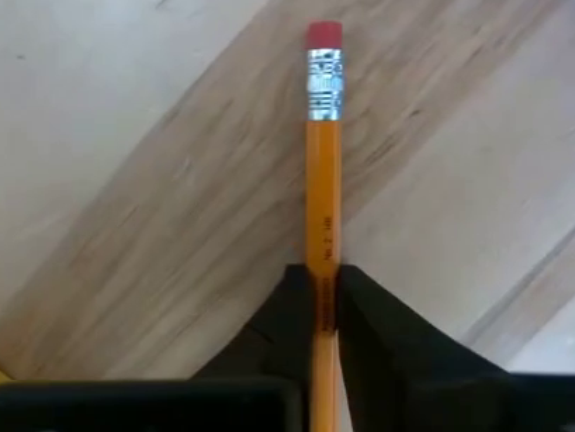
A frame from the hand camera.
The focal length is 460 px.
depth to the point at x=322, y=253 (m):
0.097
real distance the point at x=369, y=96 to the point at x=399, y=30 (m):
0.014
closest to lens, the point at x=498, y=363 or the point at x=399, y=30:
point at x=399, y=30
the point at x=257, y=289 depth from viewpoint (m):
0.101
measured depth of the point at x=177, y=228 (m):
0.095
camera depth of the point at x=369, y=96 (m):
0.092
